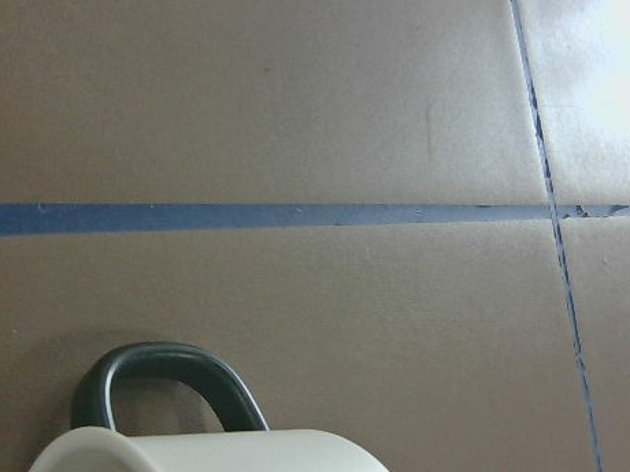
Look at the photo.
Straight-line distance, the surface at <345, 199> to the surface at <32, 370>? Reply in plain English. Straight-line distance, the surface at <345, 199> to the surface at <32, 370>: 0.165m.
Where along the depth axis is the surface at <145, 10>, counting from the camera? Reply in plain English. The surface at <145, 10> sits 0.236m from the camera.
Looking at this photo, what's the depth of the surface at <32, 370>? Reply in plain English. The surface at <32, 370> appears at a camera distance of 0.186m.
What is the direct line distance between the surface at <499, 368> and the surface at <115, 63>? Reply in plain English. The real-world distance between the surface at <499, 368> and the surface at <115, 63> is approximately 0.274m.
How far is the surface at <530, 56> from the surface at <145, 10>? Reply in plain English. Going straight from the surface at <530, 56> to the surface at <145, 10> covers 0.330m.
